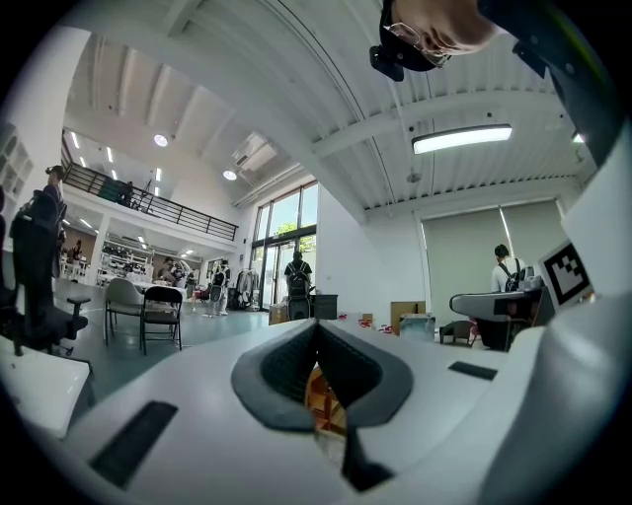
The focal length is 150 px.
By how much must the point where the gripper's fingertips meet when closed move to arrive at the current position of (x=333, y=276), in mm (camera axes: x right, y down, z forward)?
(389, 560, 3165)

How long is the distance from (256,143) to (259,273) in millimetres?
4441

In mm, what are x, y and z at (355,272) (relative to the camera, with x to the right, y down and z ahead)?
(819, 488, 3006)

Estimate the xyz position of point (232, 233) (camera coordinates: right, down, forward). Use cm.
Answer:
(-382.8, -74.2, 634.3)

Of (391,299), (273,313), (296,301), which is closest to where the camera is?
(296,301)

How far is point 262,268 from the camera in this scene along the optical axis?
5188 millimetres

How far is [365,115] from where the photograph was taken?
3.942 feet

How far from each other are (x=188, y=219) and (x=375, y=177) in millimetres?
6434

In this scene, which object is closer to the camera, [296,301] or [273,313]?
[296,301]

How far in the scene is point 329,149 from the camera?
1.487 metres

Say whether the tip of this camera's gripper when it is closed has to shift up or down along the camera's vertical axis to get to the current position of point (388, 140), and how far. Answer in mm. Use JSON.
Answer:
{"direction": "up", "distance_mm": 1380}

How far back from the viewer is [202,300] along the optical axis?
5.676 m

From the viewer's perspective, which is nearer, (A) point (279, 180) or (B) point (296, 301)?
(B) point (296, 301)

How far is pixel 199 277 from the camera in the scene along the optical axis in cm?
667.4

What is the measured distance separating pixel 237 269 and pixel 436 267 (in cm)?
645.5

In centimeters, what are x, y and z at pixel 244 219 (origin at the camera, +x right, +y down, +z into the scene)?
(-323.3, -136.3, 633.6)

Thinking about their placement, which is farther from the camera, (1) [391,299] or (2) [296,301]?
(1) [391,299]

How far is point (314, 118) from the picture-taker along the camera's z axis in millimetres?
1268

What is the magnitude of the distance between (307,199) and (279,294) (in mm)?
3234

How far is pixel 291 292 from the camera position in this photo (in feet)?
7.213

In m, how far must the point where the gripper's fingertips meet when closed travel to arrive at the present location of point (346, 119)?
1.885

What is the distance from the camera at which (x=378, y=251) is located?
9.312ft

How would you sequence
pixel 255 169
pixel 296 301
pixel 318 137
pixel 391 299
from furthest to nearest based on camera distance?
pixel 255 169 → pixel 391 299 → pixel 296 301 → pixel 318 137

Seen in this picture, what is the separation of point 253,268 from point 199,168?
4.840 m

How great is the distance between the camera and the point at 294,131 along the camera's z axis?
127.7 cm

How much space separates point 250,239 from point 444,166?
6327 mm

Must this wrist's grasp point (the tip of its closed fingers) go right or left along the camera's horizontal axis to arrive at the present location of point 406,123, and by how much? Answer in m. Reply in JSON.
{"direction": "right", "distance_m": 0.991}
